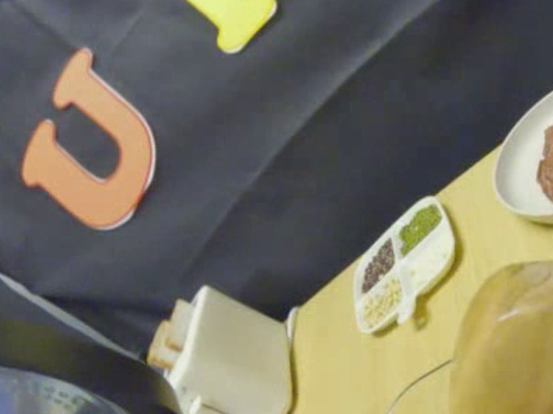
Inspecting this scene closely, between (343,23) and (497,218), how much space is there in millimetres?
405

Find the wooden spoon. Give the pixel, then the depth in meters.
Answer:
(531,360), 0.069 meters

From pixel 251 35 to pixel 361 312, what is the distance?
489 mm

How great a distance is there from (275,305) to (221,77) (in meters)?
0.483

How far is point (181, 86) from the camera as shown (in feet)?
2.379

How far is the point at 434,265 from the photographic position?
43.6 centimetres

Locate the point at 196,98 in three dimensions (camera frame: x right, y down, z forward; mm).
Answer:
(-149, -198, 728)

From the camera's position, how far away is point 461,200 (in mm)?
496

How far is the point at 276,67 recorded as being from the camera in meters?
0.673

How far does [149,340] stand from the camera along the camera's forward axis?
0.978m

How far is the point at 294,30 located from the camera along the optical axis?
0.640 meters

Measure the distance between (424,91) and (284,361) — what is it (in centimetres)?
48.0

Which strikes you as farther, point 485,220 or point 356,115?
point 356,115

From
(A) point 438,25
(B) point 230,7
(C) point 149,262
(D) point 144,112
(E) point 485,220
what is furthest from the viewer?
(C) point 149,262

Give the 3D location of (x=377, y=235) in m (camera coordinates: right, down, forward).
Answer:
(0.173, 0.056, 0.752)

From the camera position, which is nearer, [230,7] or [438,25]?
[438,25]

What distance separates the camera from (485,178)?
480 mm

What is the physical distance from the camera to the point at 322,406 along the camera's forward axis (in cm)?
48.7
